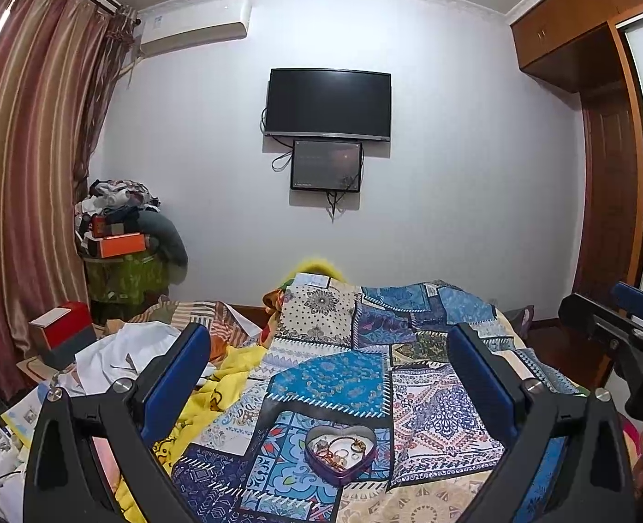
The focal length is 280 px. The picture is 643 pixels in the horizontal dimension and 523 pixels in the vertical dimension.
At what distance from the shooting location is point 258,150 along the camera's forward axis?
5.203 feet

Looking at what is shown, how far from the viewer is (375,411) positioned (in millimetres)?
445

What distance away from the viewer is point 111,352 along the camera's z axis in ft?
2.115

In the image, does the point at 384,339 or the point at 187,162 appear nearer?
the point at 384,339

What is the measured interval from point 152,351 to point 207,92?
1.583m

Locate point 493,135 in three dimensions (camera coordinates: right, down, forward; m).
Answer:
(1.150, -0.831, 1.505)

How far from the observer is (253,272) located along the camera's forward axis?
69.29 inches

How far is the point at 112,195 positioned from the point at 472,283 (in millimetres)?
2386

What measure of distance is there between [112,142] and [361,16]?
1998 millimetres

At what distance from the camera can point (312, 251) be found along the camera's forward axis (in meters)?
1.722

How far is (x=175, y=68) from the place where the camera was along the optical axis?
145.4 cm

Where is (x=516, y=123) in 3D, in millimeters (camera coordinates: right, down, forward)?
(1378, -949, 1472)

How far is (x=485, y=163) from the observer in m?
1.553

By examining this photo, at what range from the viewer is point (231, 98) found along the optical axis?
1510 millimetres

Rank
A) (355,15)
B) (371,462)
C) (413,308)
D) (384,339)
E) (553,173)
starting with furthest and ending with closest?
1. (553,173)
2. (355,15)
3. (413,308)
4. (384,339)
5. (371,462)

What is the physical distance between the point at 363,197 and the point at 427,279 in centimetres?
66.8

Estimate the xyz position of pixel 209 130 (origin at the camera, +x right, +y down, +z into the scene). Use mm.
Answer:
(-715, -814, 1559)

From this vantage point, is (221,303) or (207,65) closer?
(221,303)

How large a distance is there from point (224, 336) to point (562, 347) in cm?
229.4

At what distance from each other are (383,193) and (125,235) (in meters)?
1.494

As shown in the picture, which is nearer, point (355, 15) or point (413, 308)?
point (413, 308)

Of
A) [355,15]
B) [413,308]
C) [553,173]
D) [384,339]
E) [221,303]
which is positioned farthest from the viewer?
[553,173]

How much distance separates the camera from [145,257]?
1.435 meters
